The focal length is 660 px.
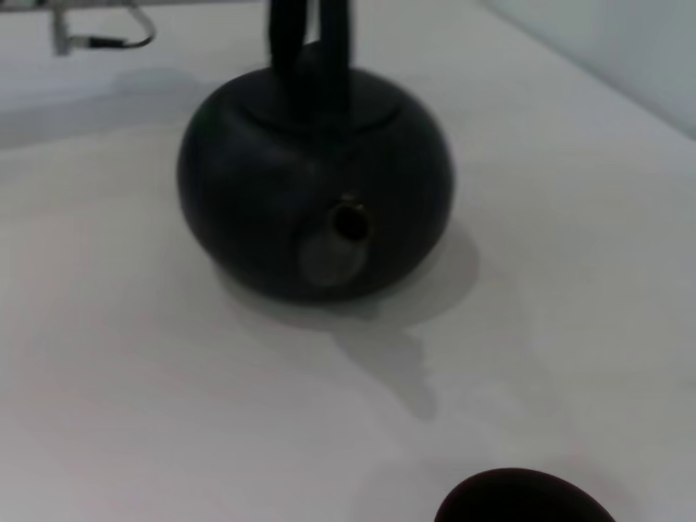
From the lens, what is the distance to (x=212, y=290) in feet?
1.066

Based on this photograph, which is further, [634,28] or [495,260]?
[634,28]

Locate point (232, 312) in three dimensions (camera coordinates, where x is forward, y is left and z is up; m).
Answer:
(0.313, 0.059, -0.024)

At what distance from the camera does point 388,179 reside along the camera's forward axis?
275 millimetres

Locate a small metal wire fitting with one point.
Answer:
[102,42]

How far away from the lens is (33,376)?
10.87 inches

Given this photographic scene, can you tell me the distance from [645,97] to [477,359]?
34.9cm

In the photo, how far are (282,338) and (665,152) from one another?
1.058ft

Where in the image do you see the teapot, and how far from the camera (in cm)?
[317, 179], 26.5 cm

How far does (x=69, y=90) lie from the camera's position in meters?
0.502

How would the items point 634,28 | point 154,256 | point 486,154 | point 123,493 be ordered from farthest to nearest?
point 634,28 > point 486,154 > point 154,256 > point 123,493

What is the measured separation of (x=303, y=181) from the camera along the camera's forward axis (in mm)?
266

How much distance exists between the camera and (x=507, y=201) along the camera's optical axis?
1.327ft

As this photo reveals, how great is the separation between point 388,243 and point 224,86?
111 mm

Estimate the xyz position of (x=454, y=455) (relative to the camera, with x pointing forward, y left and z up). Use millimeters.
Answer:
(255, -38, -74)

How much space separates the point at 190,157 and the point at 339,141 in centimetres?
7.5

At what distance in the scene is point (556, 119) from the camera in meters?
0.503

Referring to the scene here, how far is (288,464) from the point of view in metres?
0.248

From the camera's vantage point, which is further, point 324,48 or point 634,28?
point 634,28
